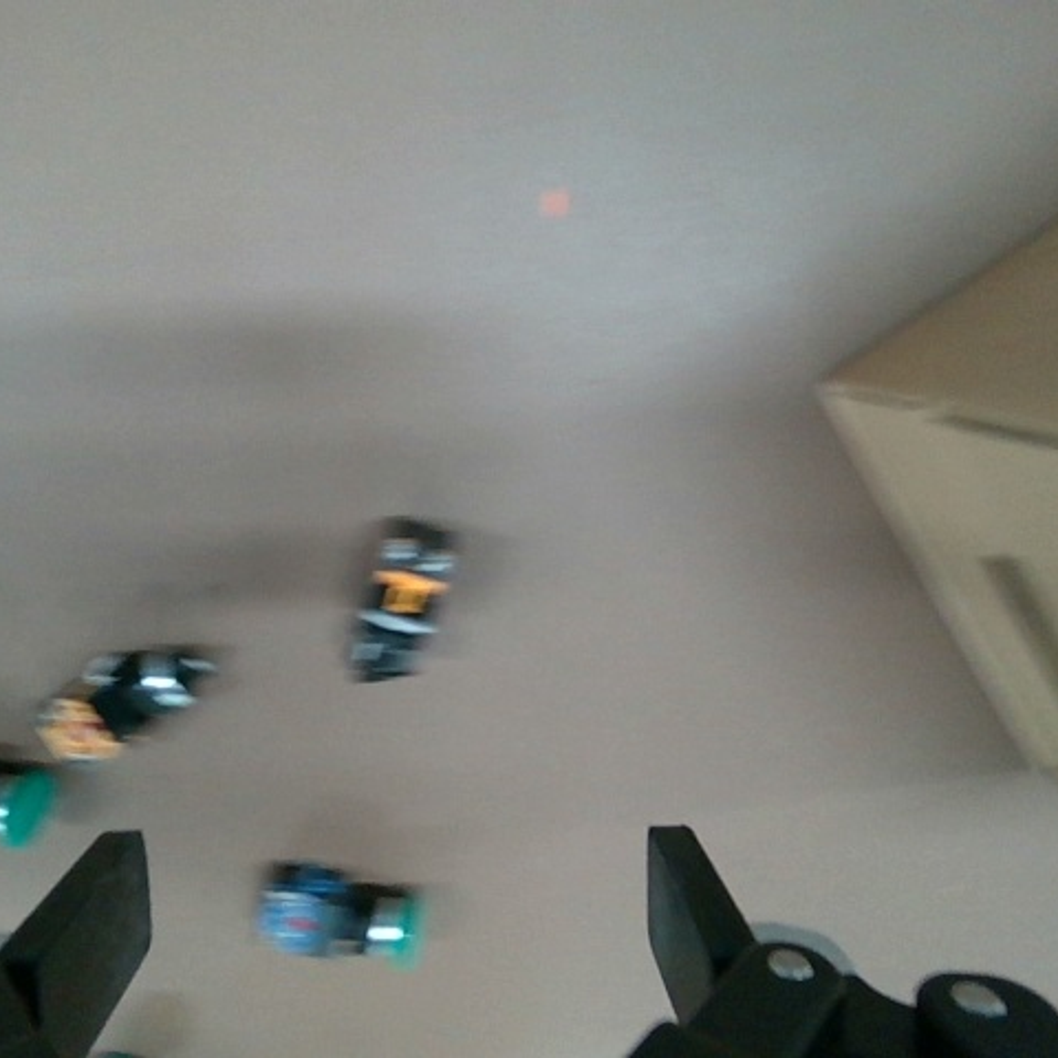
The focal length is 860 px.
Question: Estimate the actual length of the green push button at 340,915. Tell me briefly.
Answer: Around 8.2 cm, longest side.

